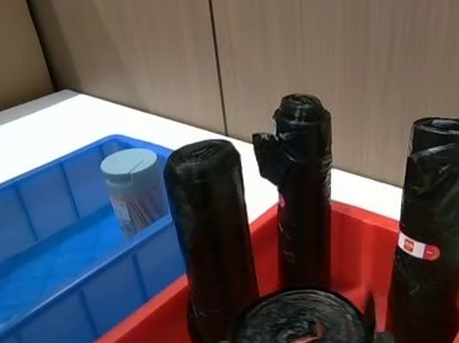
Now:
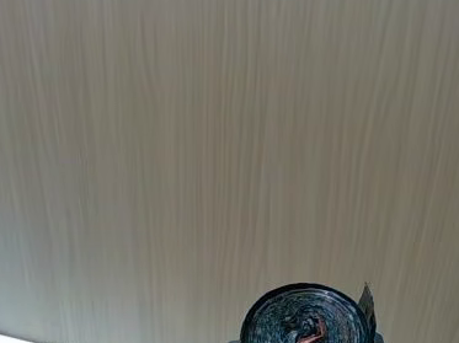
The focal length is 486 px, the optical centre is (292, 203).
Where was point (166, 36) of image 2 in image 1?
out of view
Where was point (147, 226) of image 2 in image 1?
out of view
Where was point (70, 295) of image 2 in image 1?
[379, 116]
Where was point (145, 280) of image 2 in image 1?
out of view
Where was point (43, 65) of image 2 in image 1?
out of view
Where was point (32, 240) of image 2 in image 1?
[348, 56]
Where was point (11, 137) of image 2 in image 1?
out of view
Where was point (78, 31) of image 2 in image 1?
out of view
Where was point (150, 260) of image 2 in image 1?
out of view
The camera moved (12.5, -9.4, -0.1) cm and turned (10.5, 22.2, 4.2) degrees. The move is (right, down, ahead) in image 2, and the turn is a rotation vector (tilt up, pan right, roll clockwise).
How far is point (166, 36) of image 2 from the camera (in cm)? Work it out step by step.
Same point in image 1: out of view, so can't triangulate
Depth ≈ 39.1 cm
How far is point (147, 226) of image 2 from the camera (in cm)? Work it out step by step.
Same point in image 1: out of view, so can't triangulate
Depth ≈ 46.2 cm
